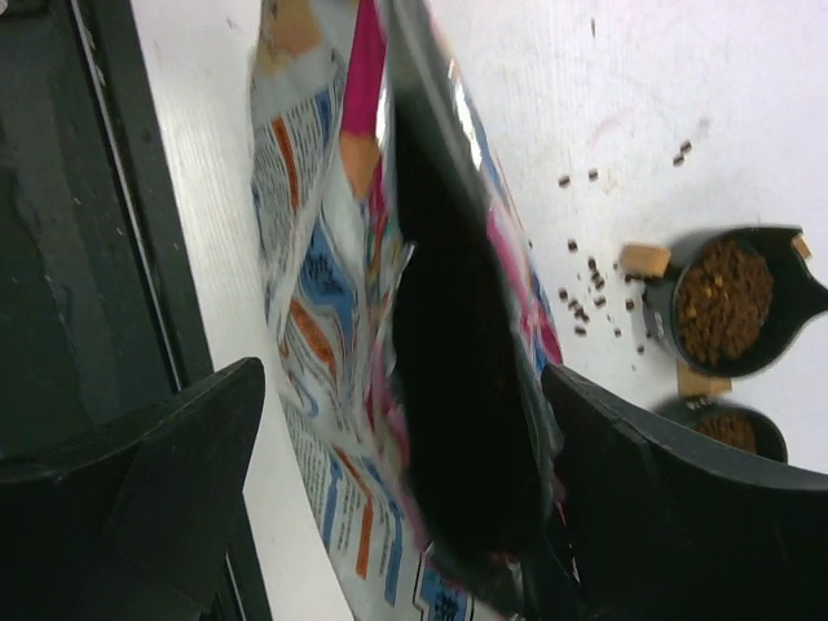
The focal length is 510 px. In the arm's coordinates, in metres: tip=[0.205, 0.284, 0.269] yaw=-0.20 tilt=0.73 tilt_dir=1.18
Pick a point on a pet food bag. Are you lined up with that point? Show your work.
Pet food bag: pixel (357, 236)
Going straight down, the gripper lands at: (401, 372)
Error right in the image ≈ -0.013 m
Error up in the image ≈ 0.039 m
Image right, in the arm's axes = (cos(yaw), sin(yaw)) = (cos(-0.20), sin(-0.20)) = (0.980, -0.199)
Image up, in the arm's axes = (-sin(yaw), cos(yaw)) = (0.199, 0.980)
Move = error right × image right + error up × image up = -0.013 × (0.980, -0.199) + 0.039 × (0.199, 0.980) = (-0.005, 0.041) m
Target = tip + move = (0.205, 0.284) + (-0.005, 0.041) = (0.200, 0.325) m
Length of the move = √((-0.005)² + 0.041²) = 0.041 m
Lined up (within 0.02 m)? 0.041 ≥ 0.02, so no
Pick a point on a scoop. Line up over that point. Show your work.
Scoop: pixel (800, 298)
Going straight down, the gripper lands at: (401, 372)
Error right in the image ≈ 0.366 m
Error up in the image ≈ -0.012 m, ignoring height (the point only appears above the landing spot because of the viewpoint)
Image right, in the arm's axes = (cos(yaw), sin(yaw)) = (cos(-0.20), sin(-0.20)) = (0.980, -0.199)
Image up, in the arm's axes = (-sin(yaw), cos(yaw)) = (0.199, 0.980)
Move = error right × image right + error up × image up = 0.366 × (0.980, -0.199) + (-0.012) × (0.199, 0.980) = (0.356, -0.085) m
Target = tip + move = (0.205, 0.284) + (0.356, -0.085) = (0.561, 0.199) m
Length of the move = √(0.356² + (-0.085)²) = 0.366 m
Lined up before the move (within 0.02 m)? 0.366 ≥ 0.02, so no
